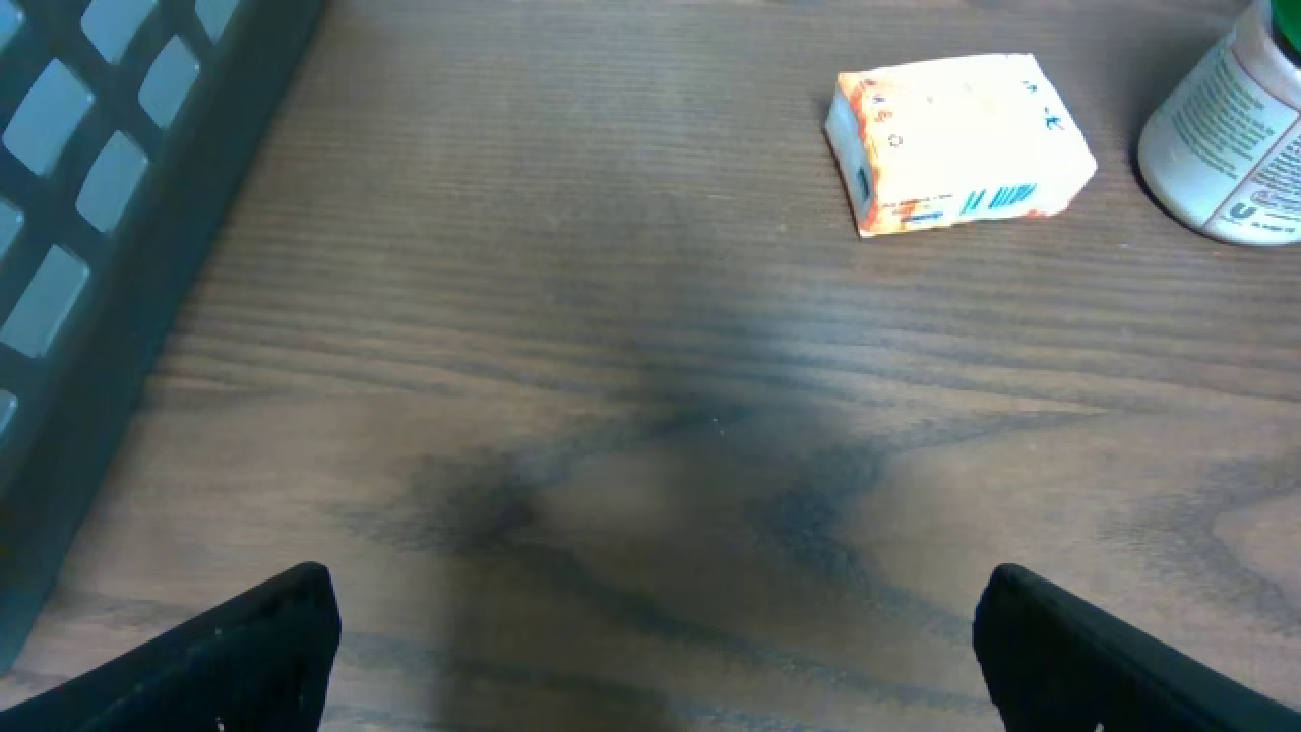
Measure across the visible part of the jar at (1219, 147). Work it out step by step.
Physical size ≈ 6.1 cm
Edge pixels: (1219, 41), (1219, 238)
Size in pixels = 238 − 41 = 197 px
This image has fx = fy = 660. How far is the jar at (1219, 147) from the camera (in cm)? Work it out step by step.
Distance = focal length × physical size ÷ size in pixels = 660 × 6.1 ÷ 197 = 20.4 cm
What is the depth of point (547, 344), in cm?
21.1
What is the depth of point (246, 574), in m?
0.183
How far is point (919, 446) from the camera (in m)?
0.197
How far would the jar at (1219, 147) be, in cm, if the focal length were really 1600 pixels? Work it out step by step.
Distance = focal length × physical size ÷ size in pixels = 1600 × 6.1 ÷ 197 = 49.5 cm
